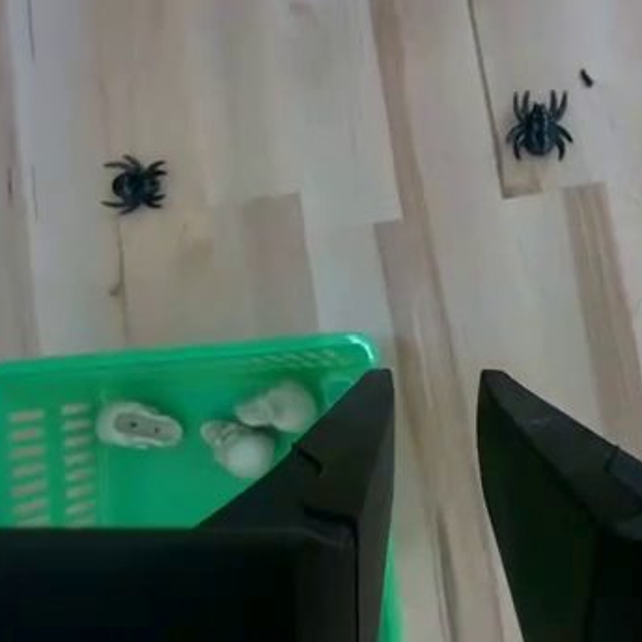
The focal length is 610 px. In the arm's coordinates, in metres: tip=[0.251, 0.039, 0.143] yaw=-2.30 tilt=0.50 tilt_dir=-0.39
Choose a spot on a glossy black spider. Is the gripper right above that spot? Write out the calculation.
Glossy black spider: at (139, 181)
Where the gripper would land: (474, 385)
Gap right in the image ≈ -0.151 m
Gap up in the image ≈ 0.091 m
Image right, in the arm's axes = (cos(yaw), sin(yaw)) = (cos(-2.30), sin(-2.30)) = (-0.666, -0.746)
Image up, in the arm's axes = (-sin(yaw), cos(yaw)) = (0.746, -0.666)
Move = gap right · image right + gap up · image up = -0.151 · (-0.666, -0.746) + 0.091 · (0.746, -0.666) = (0.168, 0.052) m
New position = tip + move = (0.251, 0.039) + (0.168, 0.052) = (0.419, 0.091) m
Length of the move = √(0.168² + 0.052²) = 0.176 m
Lined up (within 0.02 m)? 0.176 ≥ 0.02, so no
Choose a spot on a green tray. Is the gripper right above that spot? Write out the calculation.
Green tray: at (55, 480)
Where the gripper would land: (474, 385)
Gap right in the image ≈ -0.169 m
Gap up in the image ≈ -0.040 m
Image right, in the arm's axes = (cos(yaw), sin(yaw)) = (cos(-2.30), sin(-2.30)) = (-0.666, -0.746)
Image up, in the arm's axes = (-sin(yaw), cos(yaw)) = (0.746, -0.666)
Move = gap right · image right + gap up · image up = -0.169 · (-0.666, -0.746) + (-0.040) · (0.746, -0.666) = (0.083, 0.153) m
New position = tip + move = (0.251, 0.039) + (0.083, 0.153) = (0.334, 0.192) m
Length of the move = √(0.083² + 0.153²) = 0.174 m
Lined up (within 0.02 m)? 0.174 ≥ 0.02, so no
